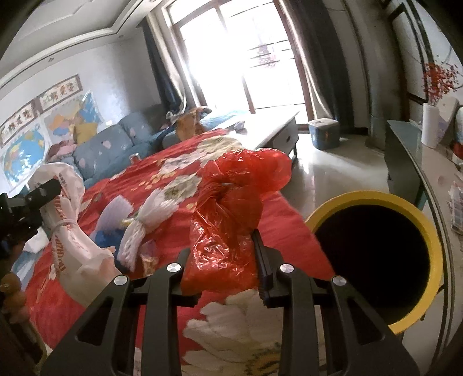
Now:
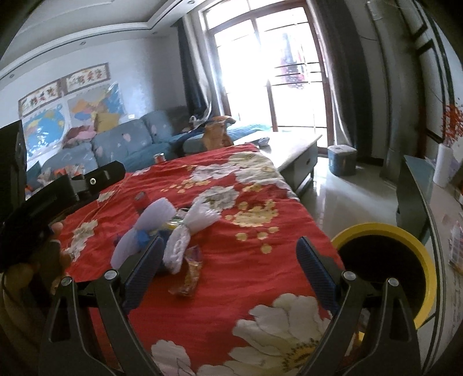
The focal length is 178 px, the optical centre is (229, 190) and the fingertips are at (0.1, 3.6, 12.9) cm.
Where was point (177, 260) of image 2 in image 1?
[127, 258]
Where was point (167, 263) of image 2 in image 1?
[122, 261]
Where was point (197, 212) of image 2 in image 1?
[151, 205]
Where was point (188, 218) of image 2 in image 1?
[143, 212]
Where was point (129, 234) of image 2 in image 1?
[90, 237]
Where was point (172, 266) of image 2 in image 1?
[127, 264]
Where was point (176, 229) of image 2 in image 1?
[129, 226]
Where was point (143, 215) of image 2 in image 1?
[101, 217]
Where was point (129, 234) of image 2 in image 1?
[90, 236]
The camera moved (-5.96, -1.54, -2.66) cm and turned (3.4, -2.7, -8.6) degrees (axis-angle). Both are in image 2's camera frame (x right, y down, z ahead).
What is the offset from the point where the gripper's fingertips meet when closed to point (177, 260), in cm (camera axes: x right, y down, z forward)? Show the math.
Match in image 1: (127, 258)
Lens distortion: too large to triangulate
Estimated depth ≈ 20.5 cm
Right of the camera ≈ -6.6 cm
Down from the camera ≈ 8.9 cm
From the fingertips = (right, down, depth) - fingertips = (-6.6, 8.9, 20.5) - (0.1, 3.6, 12.9) = (-6.7, 5.3, 7.6) cm
Between the fingers? no
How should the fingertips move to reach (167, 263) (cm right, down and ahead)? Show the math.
Match in image 1: (122, 261)
Lens distortion: too large to triangulate
Estimated depth ≈ 21.3 cm
Right of the camera ≈ -8.3 cm
Down from the camera ≈ 9.7 cm
From the fingertips = (right, down, depth) - fingertips = (-8.3, 9.7, 21.3) - (0.1, 3.6, 12.9) = (-8.4, 6.1, 8.4) cm
Between the fingers? no
